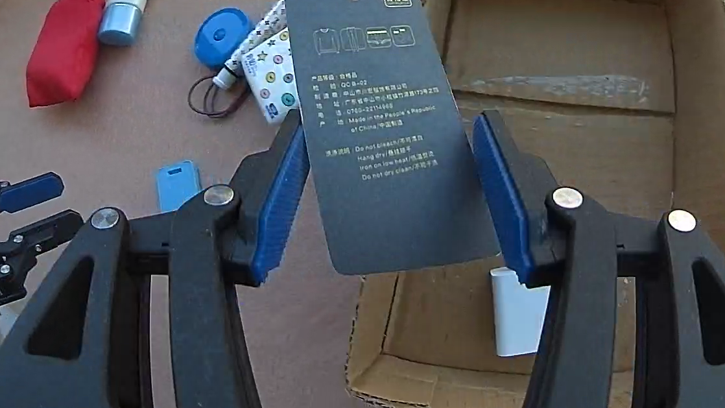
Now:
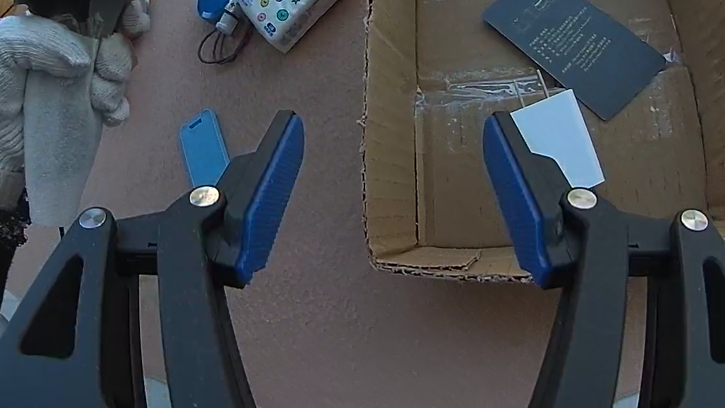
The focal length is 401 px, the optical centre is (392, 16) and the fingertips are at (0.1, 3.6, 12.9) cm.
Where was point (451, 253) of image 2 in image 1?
[412, 372]
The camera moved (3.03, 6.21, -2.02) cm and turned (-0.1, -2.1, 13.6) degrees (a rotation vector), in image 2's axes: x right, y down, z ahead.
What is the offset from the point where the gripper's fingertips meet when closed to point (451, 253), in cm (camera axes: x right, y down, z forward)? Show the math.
Match in image 1: (412, 372)
Lens distortion: too large to triangulate
Depth: about 16.2 cm
Right of the camera: about 2.7 cm
Down from the camera: about 11.1 cm
From the fingertips = (right, down, depth) - fingertips = (2.7, 11.1, 16.2) - (0.1, 3.6, 12.9) = (2.6, 7.5, 3.3) cm
Would the fingertips close on that exact spot? no
